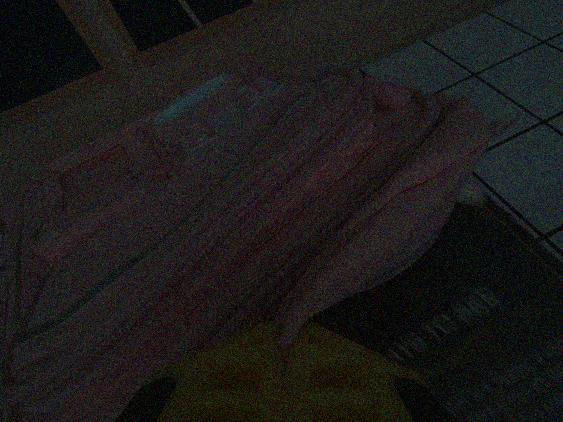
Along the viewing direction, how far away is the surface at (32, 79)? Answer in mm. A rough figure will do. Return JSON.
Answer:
{"value_mm": 355}
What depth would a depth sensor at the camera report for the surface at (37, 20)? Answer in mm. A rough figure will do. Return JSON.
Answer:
{"value_mm": 323}
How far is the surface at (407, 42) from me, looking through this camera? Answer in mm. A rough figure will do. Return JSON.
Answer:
{"value_mm": 486}
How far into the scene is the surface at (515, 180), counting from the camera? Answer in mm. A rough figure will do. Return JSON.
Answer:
{"value_mm": 327}
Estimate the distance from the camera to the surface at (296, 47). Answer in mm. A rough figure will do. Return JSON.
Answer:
{"value_mm": 444}
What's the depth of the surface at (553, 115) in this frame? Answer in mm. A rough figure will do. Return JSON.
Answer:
{"value_mm": 359}
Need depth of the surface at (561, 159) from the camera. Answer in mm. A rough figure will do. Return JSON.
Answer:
{"value_mm": 329}
